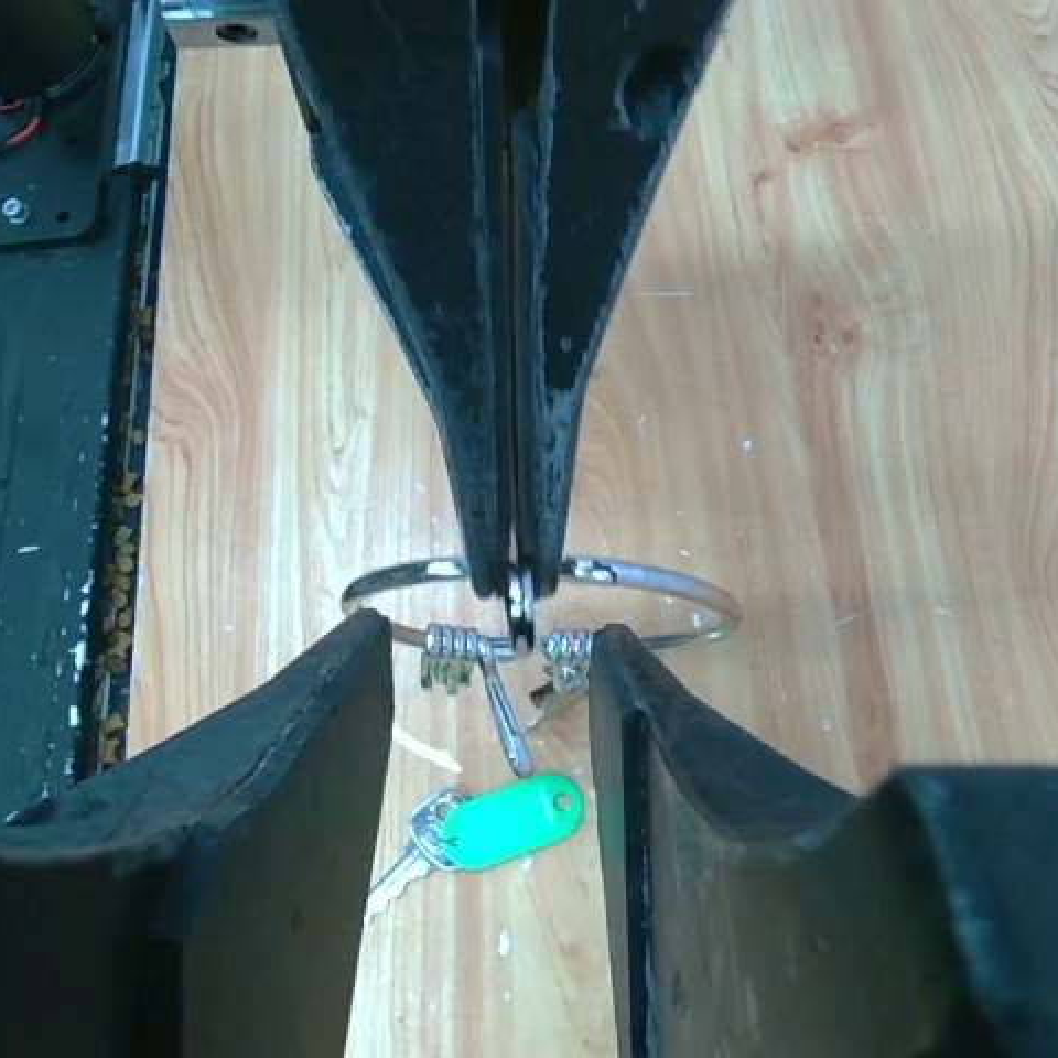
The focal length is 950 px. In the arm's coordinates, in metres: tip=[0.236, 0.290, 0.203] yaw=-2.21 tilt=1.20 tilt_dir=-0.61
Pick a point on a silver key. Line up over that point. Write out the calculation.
Silver key: pixel (422, 858)
Spot straight below the gripper: (557, 745)
Error right in the picture ≈ -0.047 m
Error up in the picture ≈ -0.037 m
Picture right, in the arm's axes = (cos(yaw), sin(yaw)) = (cos(-2.21), sin(-2.21)) = (-0.597, -0.803)
Picture up, in the arm's axes = (-sin(yaw), cos(yaw)) = (0.803, -0.597)
Move = error right * picture right + error up * picture up = -0.047 * (-0.597, -0.803) + (-0.037) * (0.803, -0.597) = (-0.002, 0.060) m
New position = tip + move = (0.236, 0.290) + (-0.002, 0.060) = (0.234, 0.350) m
Length of the move = sqrt((-0.002)^2 + 0.060^2) = 0.060 m
Lined up before moving (within 0.02 m)? 0.060 >= 0.02, so no
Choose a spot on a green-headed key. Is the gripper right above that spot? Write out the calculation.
Green-headed key: pixel (512, 821)
Spot straight below the gripper: (557, 745)
Error right in the picture ≈ -0.015 m
Error up in the picture ≈ -0.025 m
Picture right, in the arm's axes = (cos(yaw), sin(yaw)) = (cos(-2.21), sin(-2.21)) = (-0.597, -0.803)
Picture up, in the arm's axes = (-sin(yaw), cos(yaw)) = (0.803, -0.597)
Move = error right * picture right + error up * picture up = -0.015 * (-0.597, -0.803) + (-0.025) * (0.803, -0.597) = (-0.011, 0.027) m
New position = tip + move = (0.236, 0.290) + (-0.011, 0.027) = (0.225, 0.317) m
Length of the move = sqrt((-0.011)^2 + 0.027^2) = 0.029 m
Lined up (within 0.02 m)? 0.029 >= 0.02, so no
